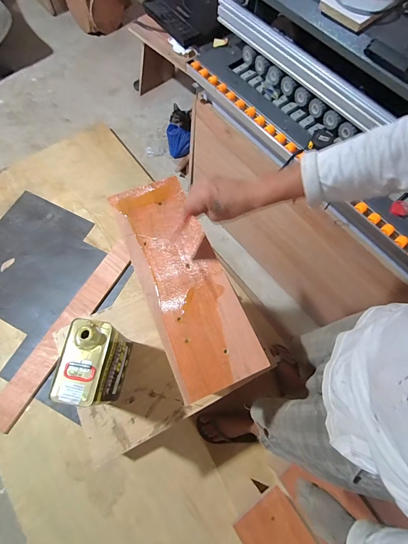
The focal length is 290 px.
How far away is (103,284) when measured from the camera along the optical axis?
1374 millimetres

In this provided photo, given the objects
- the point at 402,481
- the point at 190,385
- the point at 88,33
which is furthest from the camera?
the point at 88,33

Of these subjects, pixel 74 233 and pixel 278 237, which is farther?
pixel 74 233

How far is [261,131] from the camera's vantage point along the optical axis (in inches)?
35.86

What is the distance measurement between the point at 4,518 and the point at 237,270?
1333 mm

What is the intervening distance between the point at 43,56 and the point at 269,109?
2.106 m

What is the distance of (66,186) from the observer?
1594mm

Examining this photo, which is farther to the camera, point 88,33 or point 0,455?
point 88,33

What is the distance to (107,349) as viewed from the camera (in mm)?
617

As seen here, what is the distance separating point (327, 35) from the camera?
771 millimetres

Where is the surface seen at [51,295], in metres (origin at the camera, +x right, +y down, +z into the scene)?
(-0.721, 0.112, 1.369)

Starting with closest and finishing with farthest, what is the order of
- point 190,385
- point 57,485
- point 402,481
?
point 402,481 < point 190,385 < point 57,485

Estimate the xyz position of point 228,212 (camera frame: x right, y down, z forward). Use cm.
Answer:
(4.0, -9.7, 47.5)

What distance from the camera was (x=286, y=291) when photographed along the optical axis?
4.801 ft

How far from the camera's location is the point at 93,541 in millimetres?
1024

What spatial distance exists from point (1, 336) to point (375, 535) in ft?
4.704

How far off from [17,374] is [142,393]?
2.504ft

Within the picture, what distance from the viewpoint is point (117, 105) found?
1.916 metres

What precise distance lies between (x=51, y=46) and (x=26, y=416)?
8.140ft

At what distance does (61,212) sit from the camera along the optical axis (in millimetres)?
1532

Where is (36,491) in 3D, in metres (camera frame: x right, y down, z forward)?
(-0.614, 0.802, 1.058)

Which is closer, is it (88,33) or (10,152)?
(10,152)

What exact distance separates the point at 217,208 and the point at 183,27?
0.918 m
